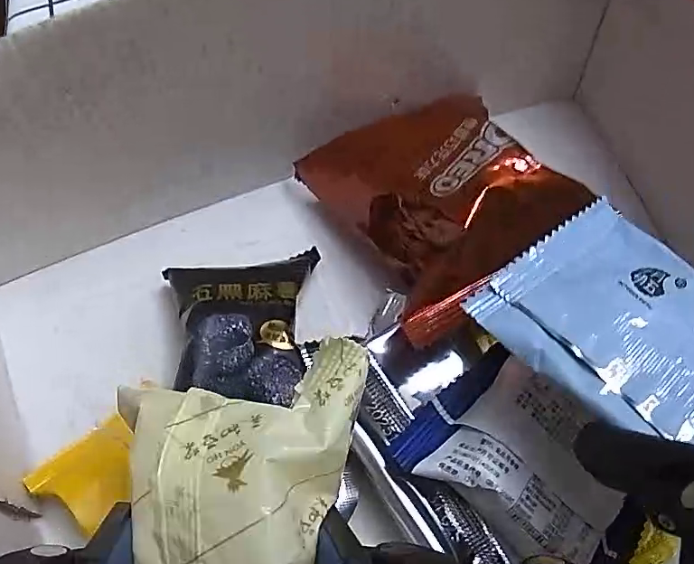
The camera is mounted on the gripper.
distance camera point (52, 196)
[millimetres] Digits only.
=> 220
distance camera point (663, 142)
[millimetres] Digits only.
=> 242
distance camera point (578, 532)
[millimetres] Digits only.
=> 179
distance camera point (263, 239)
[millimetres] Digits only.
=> 257
